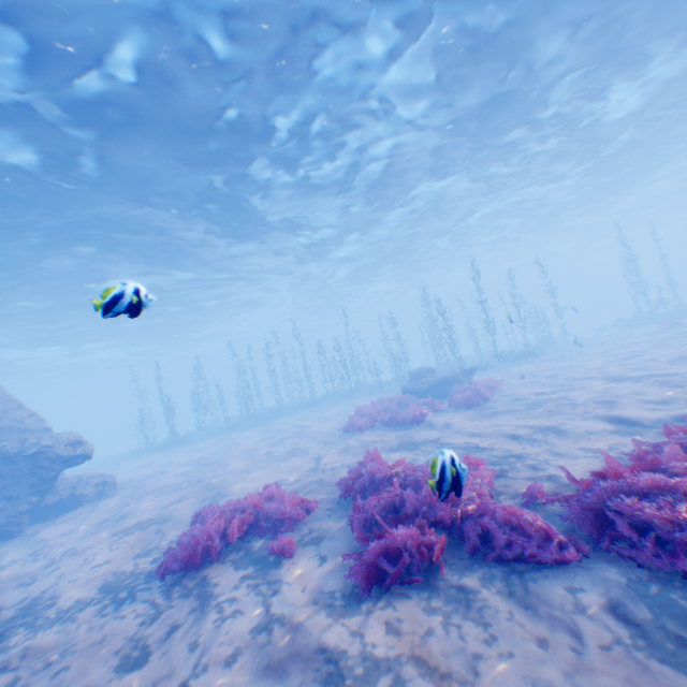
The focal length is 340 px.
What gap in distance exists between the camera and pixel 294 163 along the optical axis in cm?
1647

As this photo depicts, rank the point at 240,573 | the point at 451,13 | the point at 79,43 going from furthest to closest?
the point at 451,13 → the point at 79,43 → the point at 240,573

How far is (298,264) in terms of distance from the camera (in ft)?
102

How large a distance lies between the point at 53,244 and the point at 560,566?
23802 millimetres

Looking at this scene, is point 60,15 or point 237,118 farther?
point 237,118

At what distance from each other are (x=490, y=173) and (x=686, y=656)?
2544 centimetres

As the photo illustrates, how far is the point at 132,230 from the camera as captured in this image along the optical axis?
18.5 metres

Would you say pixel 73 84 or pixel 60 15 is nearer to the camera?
pixel 60 15

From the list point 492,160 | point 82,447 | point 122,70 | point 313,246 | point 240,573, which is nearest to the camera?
point 240,573

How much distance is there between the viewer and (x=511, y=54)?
13234 mm

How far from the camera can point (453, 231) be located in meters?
32.9

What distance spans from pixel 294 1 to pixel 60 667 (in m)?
14.5

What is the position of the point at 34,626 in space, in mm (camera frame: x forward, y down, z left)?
(5293, 4358, 4755)

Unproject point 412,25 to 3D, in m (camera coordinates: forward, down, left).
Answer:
(11.02, -10.21, -2.22)

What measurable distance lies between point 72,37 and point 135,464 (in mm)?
22009

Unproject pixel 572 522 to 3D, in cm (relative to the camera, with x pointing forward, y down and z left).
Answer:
(391, 203, -261)

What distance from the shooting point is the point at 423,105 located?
1480 cm

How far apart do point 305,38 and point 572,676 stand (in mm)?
14559

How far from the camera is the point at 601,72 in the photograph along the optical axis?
1563 cm

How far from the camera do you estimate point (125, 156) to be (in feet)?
43.7

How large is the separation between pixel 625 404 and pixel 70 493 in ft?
61.9

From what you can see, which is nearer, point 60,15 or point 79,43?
point 60,15

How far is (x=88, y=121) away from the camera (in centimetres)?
1146
